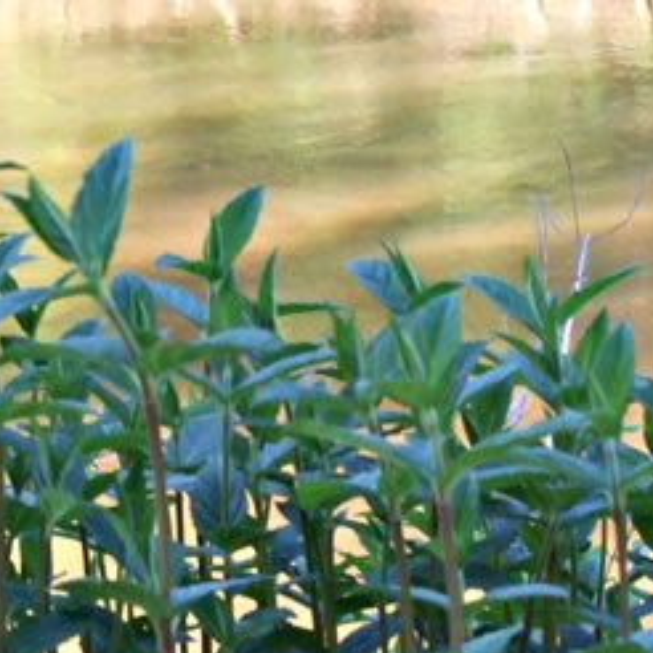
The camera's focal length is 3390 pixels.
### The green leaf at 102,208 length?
0.07 metres.

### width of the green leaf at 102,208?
0.03 metres.

